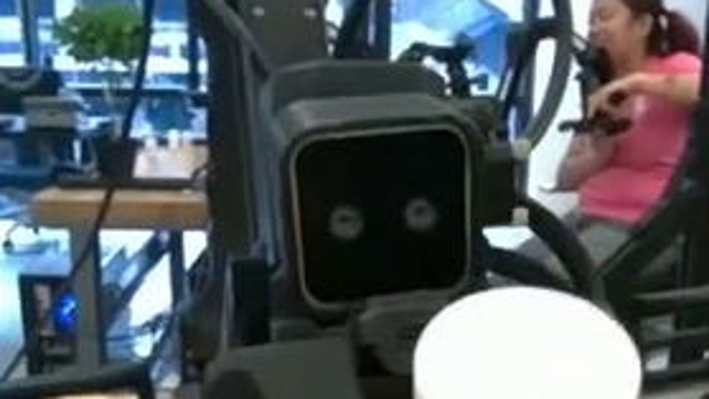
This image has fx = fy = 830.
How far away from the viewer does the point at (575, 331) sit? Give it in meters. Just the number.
0.100
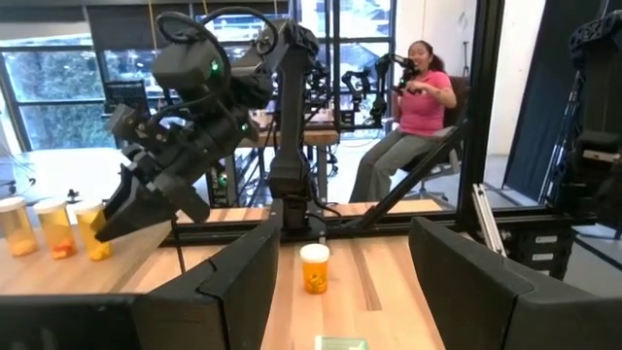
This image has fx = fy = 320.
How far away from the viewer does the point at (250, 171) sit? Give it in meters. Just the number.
2.799
